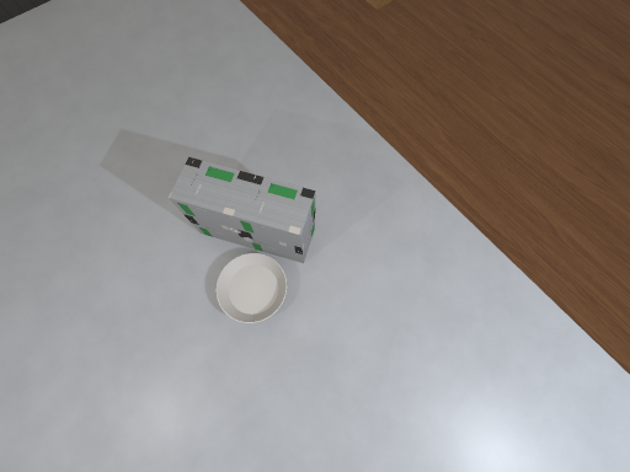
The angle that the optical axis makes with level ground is 70°.
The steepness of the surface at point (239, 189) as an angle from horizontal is 0°.
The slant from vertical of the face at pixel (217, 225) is 0°.
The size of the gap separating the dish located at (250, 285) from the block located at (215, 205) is 1.1 centimeters.
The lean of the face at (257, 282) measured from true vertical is 90°.
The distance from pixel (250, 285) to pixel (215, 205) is 16.7 centimeters.
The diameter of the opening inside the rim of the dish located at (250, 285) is 11.4 centimeters.
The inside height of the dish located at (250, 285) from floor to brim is 1.9 centimeters.
